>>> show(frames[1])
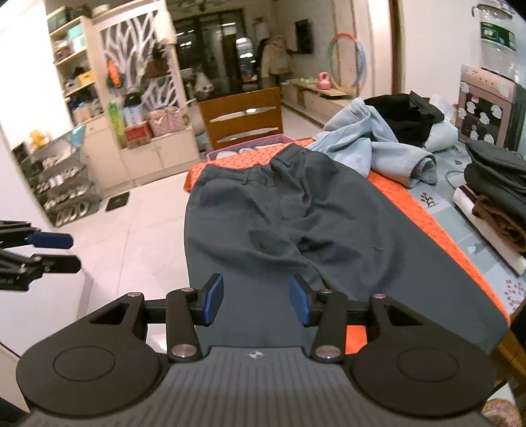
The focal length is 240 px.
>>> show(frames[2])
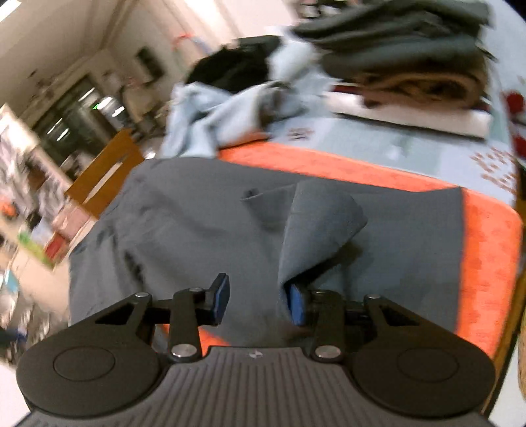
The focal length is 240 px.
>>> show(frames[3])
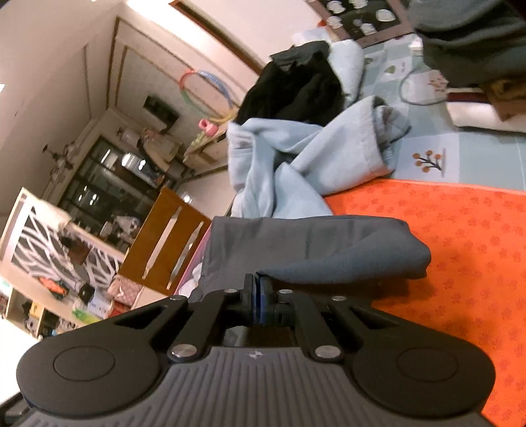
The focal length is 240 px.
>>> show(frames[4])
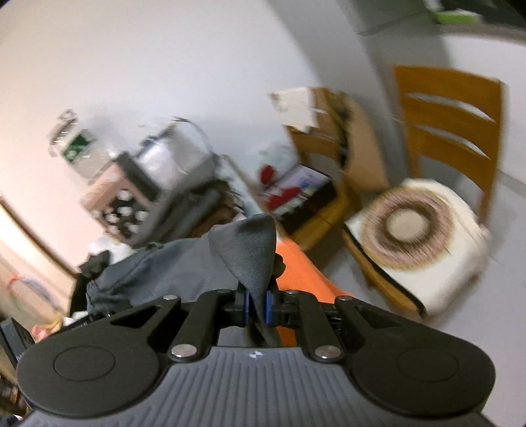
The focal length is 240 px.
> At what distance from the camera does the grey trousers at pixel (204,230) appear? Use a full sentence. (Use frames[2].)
From the look of it, the grey trousers at pixel (204,230) are 0.33 metres from the camera.
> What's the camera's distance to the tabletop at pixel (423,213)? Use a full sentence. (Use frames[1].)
From the look of it, the tabletop at pixel (423,213) is 0.47 metres from the camera.
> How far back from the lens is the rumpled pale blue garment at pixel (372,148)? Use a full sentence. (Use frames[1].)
The rumpled pale blue garment at pixel (372,148) sits 0.62 metres from the camera.
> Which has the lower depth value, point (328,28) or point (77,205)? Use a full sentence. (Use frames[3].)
Out of point (328,28) and point (77,205), closest to the camera is point (328,28).
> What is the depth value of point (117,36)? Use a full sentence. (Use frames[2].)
The photo places point (117,36) at a depth of 3.16 metres.
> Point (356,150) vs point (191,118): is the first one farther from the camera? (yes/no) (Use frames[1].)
No
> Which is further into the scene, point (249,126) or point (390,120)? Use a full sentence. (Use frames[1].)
Of the two, point (249,126) and point (390,120), the farther is point (249,126).
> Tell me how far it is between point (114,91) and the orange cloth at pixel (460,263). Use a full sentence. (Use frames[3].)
The orange cloth at pixel (460,263) lies at a distance from point (114,91) of about 5.12 metres.
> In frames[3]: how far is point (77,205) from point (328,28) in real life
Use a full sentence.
As the crow flies, point (328,28) to point (77,205) is 4.99 metres.
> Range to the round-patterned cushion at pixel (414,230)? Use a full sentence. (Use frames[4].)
The distance between the lens and the round-patterned cushion at pixel (414,230) is 0.69 metres.
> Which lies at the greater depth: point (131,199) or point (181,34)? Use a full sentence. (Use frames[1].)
Measured from the camera, the farther of point (131,199) and point (181,34) is point (181,34).
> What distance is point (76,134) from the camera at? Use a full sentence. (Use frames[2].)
The camera sees point (76,134) at a depth of 3.71 metres.
